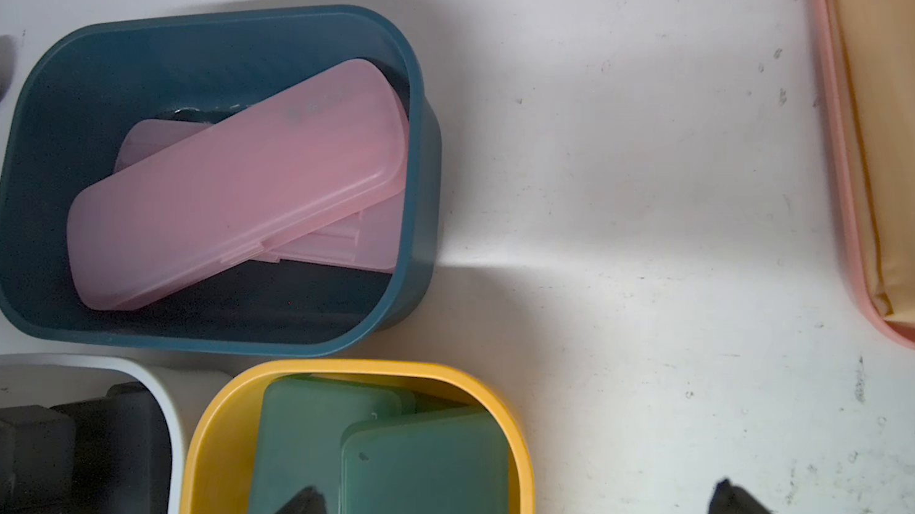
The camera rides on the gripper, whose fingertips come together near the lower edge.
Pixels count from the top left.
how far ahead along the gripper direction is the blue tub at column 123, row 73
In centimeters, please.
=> about 21.7 cm
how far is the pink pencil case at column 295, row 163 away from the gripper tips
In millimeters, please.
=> about 214 mm
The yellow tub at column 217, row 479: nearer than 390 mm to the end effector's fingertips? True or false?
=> true
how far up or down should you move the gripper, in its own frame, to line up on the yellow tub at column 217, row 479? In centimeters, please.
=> down: 8.4 cm
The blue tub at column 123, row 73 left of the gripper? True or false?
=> true
